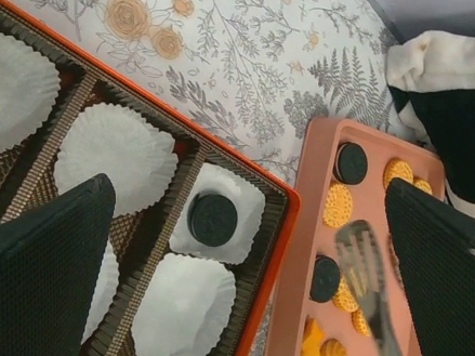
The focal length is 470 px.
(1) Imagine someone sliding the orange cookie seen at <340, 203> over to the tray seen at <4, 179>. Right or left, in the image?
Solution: left
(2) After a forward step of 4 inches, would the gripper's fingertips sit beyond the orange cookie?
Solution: nope
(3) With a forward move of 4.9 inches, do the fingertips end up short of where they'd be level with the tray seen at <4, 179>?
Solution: nope
